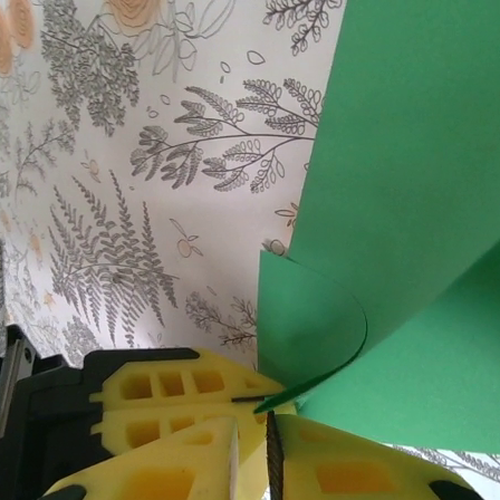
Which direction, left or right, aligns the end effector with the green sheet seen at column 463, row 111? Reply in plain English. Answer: Right!
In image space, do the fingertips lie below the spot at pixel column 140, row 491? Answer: No.
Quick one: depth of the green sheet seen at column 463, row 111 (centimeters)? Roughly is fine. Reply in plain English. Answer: The green sheet seen at column 463, row 111 sits about 9 cm away.
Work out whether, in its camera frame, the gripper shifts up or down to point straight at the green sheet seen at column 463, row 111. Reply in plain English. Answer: Direction: up.
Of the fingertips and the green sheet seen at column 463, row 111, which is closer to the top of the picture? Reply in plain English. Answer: The green sheet seen at column 463, row 111 is nearer the top of the picture than the fingertips.
